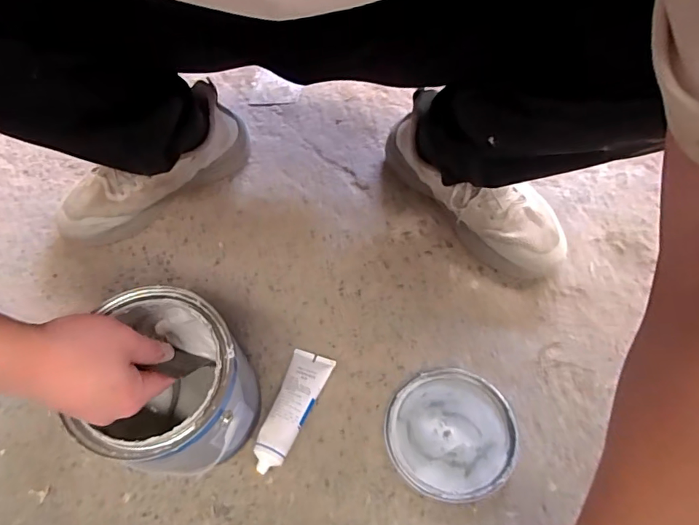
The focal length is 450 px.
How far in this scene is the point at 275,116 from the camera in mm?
733

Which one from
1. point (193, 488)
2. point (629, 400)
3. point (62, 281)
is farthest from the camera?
point (62, 281)

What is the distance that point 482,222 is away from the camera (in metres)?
0.58

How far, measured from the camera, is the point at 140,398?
332mm

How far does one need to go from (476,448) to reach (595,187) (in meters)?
0.42

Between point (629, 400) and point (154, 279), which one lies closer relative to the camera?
point (629, 400)

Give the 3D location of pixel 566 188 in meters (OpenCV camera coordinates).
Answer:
(0.307, -0.102, 0.684)

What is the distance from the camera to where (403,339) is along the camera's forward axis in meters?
0.57

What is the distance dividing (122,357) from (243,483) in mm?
241

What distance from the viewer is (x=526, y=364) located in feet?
1.82

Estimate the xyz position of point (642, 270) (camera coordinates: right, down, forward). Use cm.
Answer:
(38.7, 1.3, 63.2)

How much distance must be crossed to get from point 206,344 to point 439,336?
288 millimetres

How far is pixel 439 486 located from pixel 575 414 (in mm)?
183

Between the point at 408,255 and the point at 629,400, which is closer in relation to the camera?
the point at 629,400

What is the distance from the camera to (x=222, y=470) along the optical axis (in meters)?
0.48

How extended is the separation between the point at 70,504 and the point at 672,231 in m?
0.59

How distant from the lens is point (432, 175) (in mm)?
569

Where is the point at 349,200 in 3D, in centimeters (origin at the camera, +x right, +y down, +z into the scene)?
(-0.2, -8.6, 65.8)

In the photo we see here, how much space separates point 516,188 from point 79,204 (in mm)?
564

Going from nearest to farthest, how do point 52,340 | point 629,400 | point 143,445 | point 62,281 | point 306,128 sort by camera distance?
point 629,400 → point 52,340 → point 143,445 → point 62,281 → point 306,128

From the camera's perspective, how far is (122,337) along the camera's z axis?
12.98 inches

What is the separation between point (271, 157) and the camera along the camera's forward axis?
693mm

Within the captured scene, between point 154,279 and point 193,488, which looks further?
point 154,279
